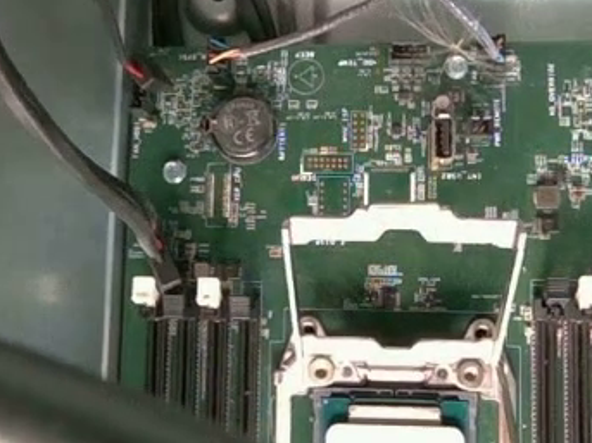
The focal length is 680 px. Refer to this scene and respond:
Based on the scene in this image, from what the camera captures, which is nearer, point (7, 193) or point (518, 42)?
point (7, 193)

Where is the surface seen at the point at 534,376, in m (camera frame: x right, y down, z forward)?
(0.074, 0.049, 0.211)

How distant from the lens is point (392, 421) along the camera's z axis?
21.0cm

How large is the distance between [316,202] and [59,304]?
0.282ft

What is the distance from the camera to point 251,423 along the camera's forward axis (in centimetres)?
22.1

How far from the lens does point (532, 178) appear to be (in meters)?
0.219

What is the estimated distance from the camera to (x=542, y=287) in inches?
8.38

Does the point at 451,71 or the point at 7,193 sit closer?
the point at 7,193

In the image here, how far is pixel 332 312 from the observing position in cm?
22.3

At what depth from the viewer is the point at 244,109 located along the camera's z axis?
227mm

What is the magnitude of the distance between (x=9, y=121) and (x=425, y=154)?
0.126m

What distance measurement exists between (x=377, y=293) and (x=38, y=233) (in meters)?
0.104

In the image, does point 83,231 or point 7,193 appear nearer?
point 7,193

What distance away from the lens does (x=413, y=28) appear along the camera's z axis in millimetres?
240

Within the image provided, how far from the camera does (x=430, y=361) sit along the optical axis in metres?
0.210

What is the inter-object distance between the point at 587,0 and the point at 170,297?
17.6 centimetres

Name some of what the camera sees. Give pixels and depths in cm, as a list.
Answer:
- cpu cover (406, 223): 16.9 cm

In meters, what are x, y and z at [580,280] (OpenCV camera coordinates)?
(0.084, 0.017, 0.198)
